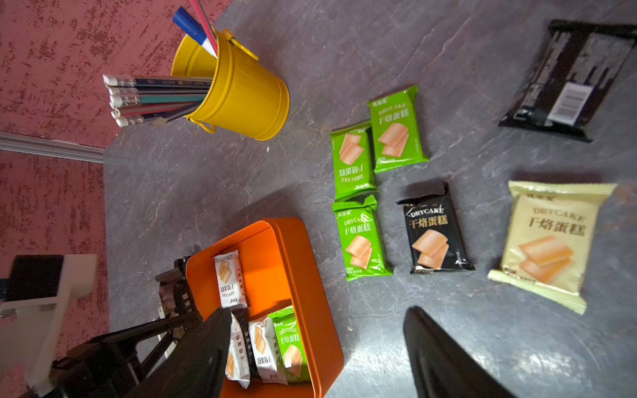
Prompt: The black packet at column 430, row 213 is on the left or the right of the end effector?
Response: right

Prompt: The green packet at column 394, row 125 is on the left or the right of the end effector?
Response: right

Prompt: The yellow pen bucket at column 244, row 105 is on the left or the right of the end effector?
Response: left

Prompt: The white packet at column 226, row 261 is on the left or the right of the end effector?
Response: left

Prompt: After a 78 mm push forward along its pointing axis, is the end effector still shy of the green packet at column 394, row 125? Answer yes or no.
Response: yes

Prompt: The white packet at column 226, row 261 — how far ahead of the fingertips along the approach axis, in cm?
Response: approximately 20.3 cm

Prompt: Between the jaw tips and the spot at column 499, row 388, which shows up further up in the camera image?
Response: the jaw tips

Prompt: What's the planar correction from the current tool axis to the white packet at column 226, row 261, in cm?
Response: left: 13.8 cm; down: 15.3 cm

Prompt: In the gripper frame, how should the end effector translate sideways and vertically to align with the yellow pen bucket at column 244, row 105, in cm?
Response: left: 8.5 cm; up: 5.8 cm

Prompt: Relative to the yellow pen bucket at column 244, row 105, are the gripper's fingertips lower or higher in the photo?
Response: lower

